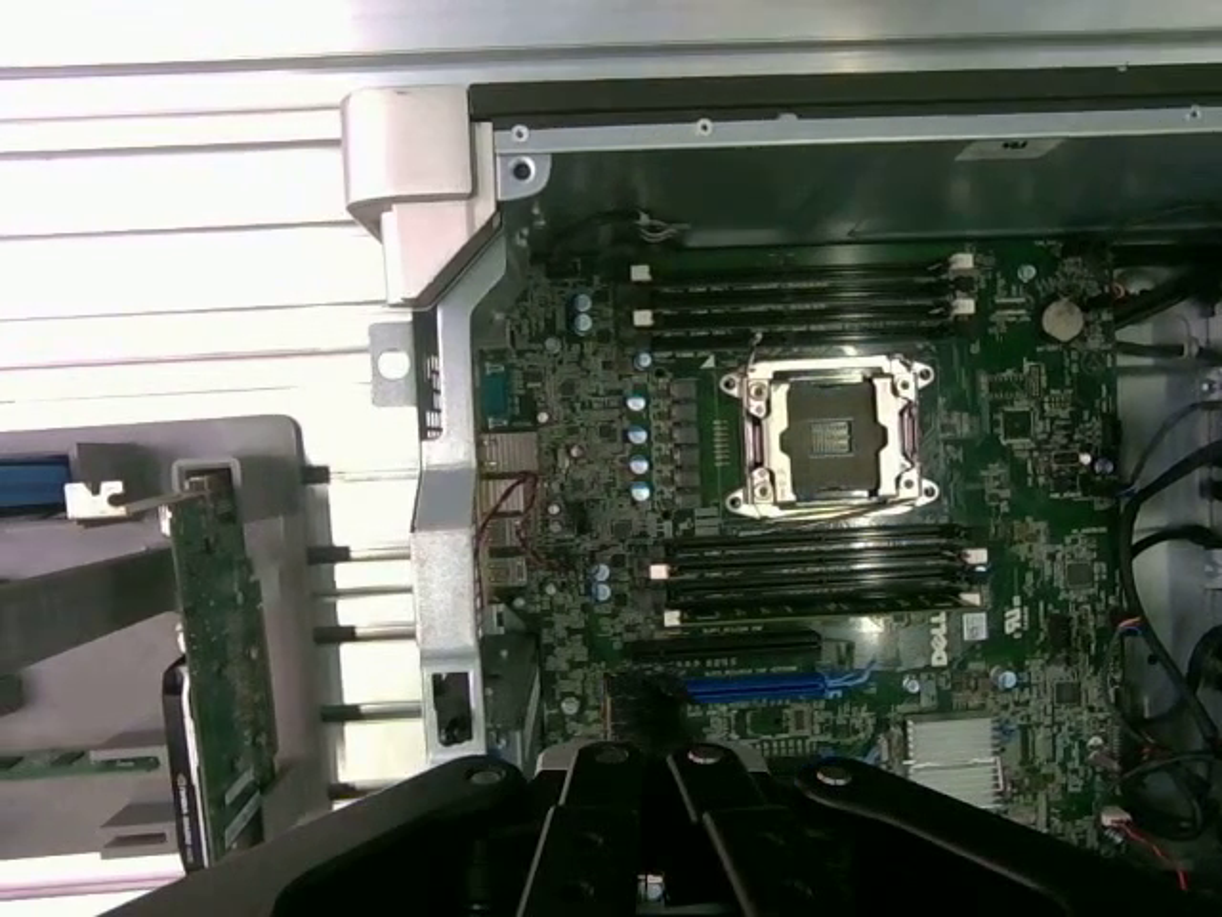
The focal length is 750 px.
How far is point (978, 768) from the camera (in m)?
0.36
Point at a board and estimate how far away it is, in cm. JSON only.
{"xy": [999, 673], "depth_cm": 36.1}
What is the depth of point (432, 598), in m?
0.20
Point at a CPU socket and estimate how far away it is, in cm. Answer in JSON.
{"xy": [829, 425], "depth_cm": 35.2}
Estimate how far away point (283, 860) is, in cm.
8.2
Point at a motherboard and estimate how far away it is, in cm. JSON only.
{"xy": [799, 486], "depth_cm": 35.2}
